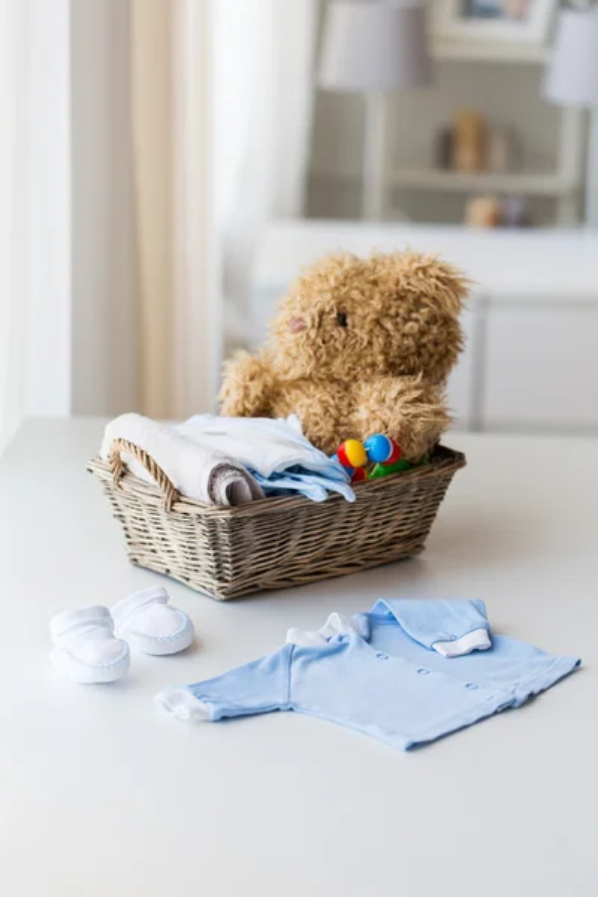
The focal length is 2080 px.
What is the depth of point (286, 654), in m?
1.808
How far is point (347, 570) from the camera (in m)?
2.037
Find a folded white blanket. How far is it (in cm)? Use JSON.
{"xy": [183, 461], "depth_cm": 192.7}
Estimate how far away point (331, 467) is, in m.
1.969
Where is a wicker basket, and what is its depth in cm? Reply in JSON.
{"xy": [271, 526], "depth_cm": 192.7}
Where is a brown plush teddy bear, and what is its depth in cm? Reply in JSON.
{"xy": [359, 352], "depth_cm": 206.8}
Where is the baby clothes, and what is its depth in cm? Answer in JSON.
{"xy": [384, 674], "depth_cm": 178.7}
